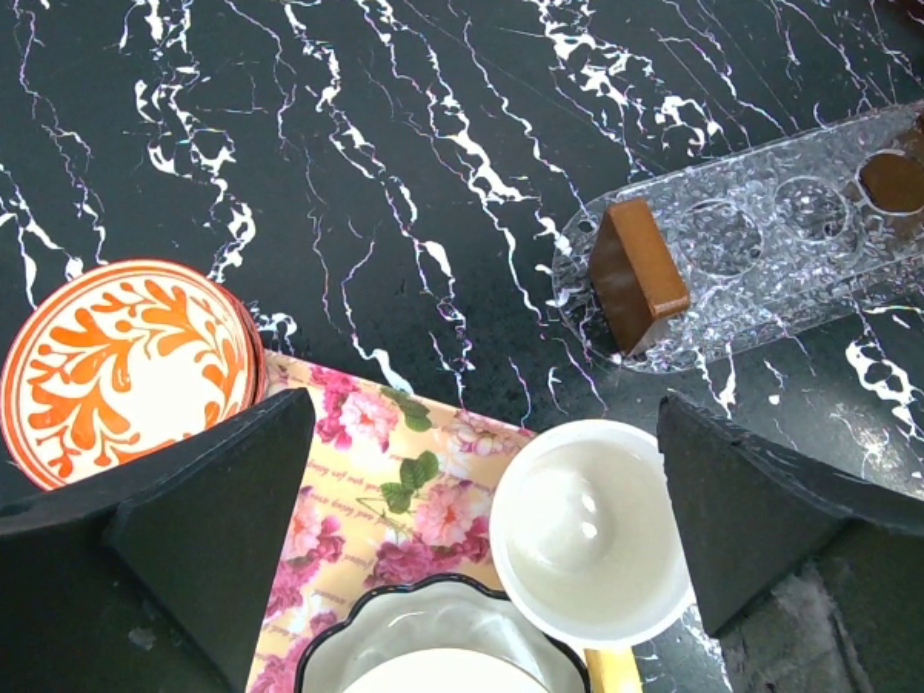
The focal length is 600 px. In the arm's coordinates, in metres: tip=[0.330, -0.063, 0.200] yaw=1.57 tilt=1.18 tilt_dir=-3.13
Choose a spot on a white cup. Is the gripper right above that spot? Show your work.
White cup: at (584, 532)
Going straight down, the gripper lands at: (496, 470)
Gap right in the image ≈ 0.044 m
Gap up in the image ≈ -0.032 m
Image right, in the arm's axes = (cos(yaw), sin(yaw)) = (cos(1.57), sin(1.57)) = (0.001, 1.000)
Image up, in the arm's axes = (-sin(yaw), cos(yaw)) = (-1.000, 0.001)
Move = gap right × image right + gap up × image up = 0.044 × (0.001, 1.000) + (-0.032) × (-1.000, 0.001) = (0.032, 0.044) m
Target = tip + move = (0.330, -0.063) + (0.032, 0.044) = (0.362, -0.019) m
Length of the move = √(0.032² + 0.044²) = 0.054 m
Lined up (within 0.02 m)? 0.054 ≥ 0.02, so no
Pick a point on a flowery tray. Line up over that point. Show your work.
Flowery tray: at (403, 469)
Going straight down, the gripper lands at: (496, 470)
Gap right in the image ≈ -0.051 m
Gap up in the image ≈ 0.000 m
Image right, in the arm's axes = (cos(yaw), sin(yaw)) = (cos(1.57), sin(1.57)) = (0.001, 1.000)
Image up, in the arm's axes = (-sin(yaw), cos(yaw)) = (-1.000, 0.001)
Move = gap right × image right + gap up × image up = -0.051 × (0.001, 1.000) + 0.000 × (-1.000, 0.001) = (0.000, -0.051) m
Target = tip + move = (0.330, -0.063) + (0.000, -0.051) = (0.330, -0.114) m
Length of the move = √(0.000² + (-0.051)²) = 0.051 m
Lined up before the move (within 0.02 m)? 0.051 ≥ 0.02, so no
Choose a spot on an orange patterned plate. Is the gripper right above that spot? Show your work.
Orange patterned plate: at (129, 361)
Going straight down, the gripper lands at: (496, 470)
Gap right in the image ≈ -0.193 m
Gap up in the image ≈ 0.051 m
Image right, in the arm's axes = (cos(yaw), sin(yaw)) = (cos(1.57), sin(1.57)) = (0.001, 1.000)
Image up, in the arm's axes = (-sin(yaw), cos(yaw)) = (-1.000, 0.001)
Move = gap right × image right + gap up × image up = -0.193 × (0.001, 1.000) + 0.051 × (-1.000, 0.001) = (-0.051, -0.193) m
Target = tip + move = (0.330, -0.063) + (-0.051, -0.193) = (0.279, -0.256) m
Length of the move = √((-0.051)² + (-0.193)²) = 0.200 m
Lined up (within 0.02 m)? 0.200 ≥ 0.02, so no
